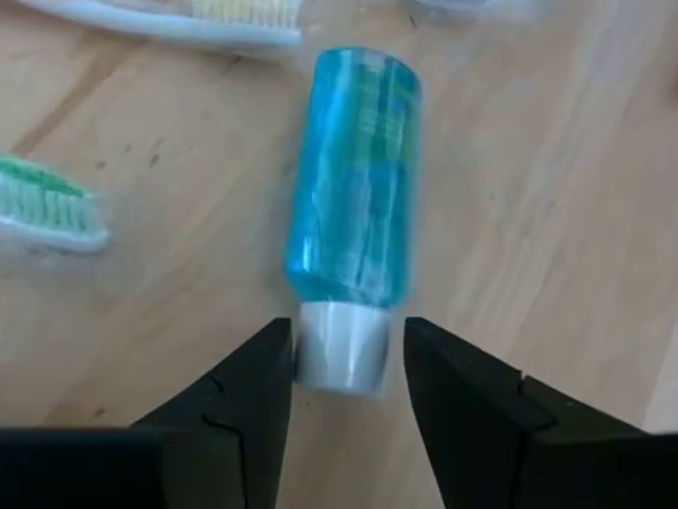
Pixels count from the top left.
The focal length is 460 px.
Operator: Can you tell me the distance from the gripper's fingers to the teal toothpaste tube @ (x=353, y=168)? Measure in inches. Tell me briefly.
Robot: My estimate: 1.5 inches.
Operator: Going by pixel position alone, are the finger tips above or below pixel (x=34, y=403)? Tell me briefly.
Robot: The finger tips appear above pixel (x=34, y=403) in the photo.
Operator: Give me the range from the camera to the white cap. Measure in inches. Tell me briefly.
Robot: Somewhere near 4.0 inches.
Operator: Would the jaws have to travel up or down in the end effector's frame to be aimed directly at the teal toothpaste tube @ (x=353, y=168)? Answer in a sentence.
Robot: Move the gripper up.
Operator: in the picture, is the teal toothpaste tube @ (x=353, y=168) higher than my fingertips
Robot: Yes.
